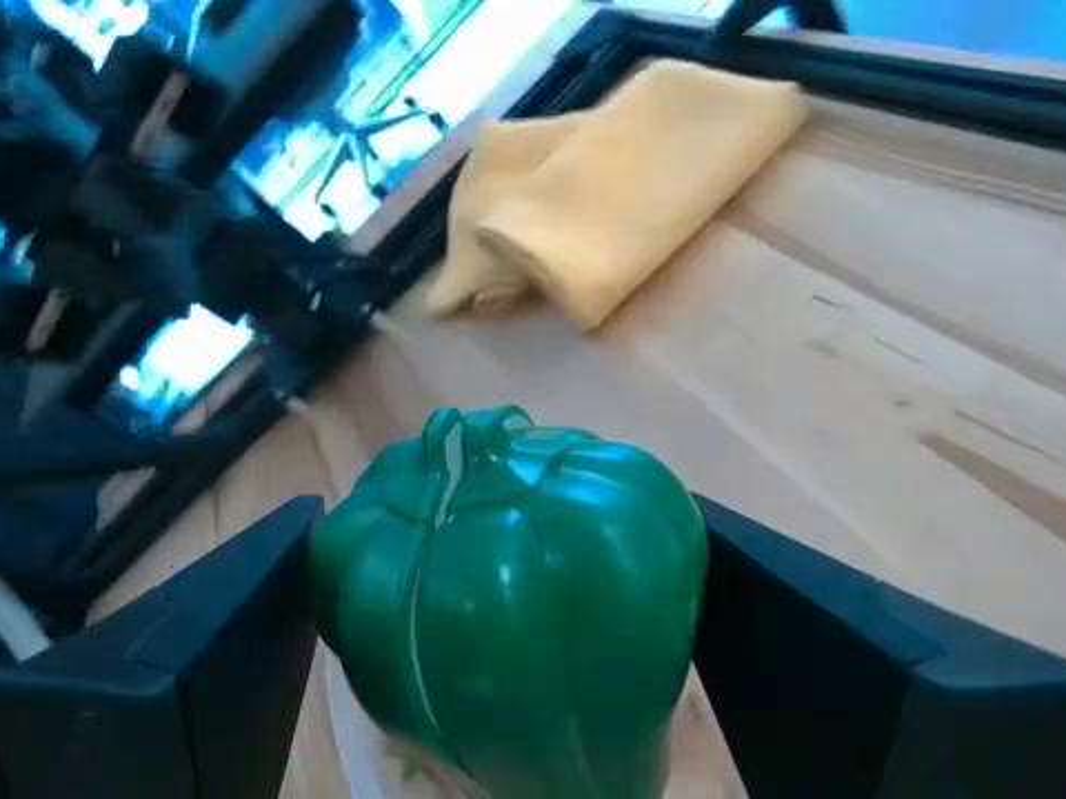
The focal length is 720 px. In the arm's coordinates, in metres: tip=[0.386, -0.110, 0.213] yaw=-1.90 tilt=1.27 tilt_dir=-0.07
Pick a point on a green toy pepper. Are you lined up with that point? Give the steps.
Green toy pepper: at (511, 587)
Spot straight below the gripper: (505, 526)
Offset right in the picture ≈ 0.012 m
Offset up in the picture ≈ -0.025 m
Picture right, in the arm's axes = (cos(yaw), sin(yaw)) = (cos(-1.90), sin(-1.90)) = (-0.323, -0.946)
Picture up, in the arm's axes = (-sin(yaw), cos(yaw)) = (0.946, -0.323)
Move = offset right * picture right + offset up * picture up = 0.012 * (-0.323, -0.946) + (-0.025) * (0.946, -0.323) = (-0.028, -0.003) m
New position = tip + move = (0.386, -0.110) + (-0.028, -0.003) = (0.358, -0.113) m
Length of the move = sqrt((-0.028)^2 + (-0.003)^2) = 0.028 m
Lined up (within 0.02 m)? 0.028 >= 0.02, so no
